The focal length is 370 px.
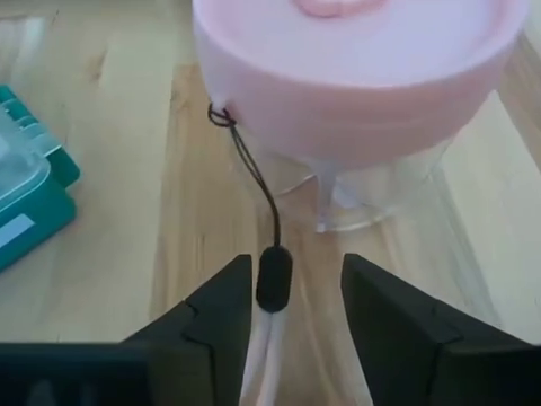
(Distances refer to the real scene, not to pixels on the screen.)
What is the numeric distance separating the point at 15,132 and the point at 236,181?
9.1 centimetres

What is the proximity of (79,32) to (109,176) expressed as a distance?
0.429 ft

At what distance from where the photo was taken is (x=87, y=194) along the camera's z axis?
6.80 inches

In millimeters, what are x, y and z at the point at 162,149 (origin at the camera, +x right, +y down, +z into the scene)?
(-55, -27, 186)

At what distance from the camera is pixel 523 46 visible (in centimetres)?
22.1

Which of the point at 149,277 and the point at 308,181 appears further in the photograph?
the point at 308,181

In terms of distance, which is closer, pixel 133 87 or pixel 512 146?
pixel 512 146

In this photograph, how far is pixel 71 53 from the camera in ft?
0.756

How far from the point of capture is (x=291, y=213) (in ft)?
0.538

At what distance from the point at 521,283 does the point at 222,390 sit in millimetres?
134

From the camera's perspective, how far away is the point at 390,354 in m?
0.074

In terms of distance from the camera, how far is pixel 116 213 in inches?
6.56

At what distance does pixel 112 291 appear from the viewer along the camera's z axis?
14.7 centimetres

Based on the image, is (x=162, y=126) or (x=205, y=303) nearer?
(x=205, y=303)

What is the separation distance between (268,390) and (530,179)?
15.0cm

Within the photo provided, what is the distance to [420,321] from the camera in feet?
0.214

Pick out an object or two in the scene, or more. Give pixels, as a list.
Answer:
- toggle [273,280]

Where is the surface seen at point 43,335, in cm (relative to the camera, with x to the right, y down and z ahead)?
(-8.9, 5.2, 13.9)
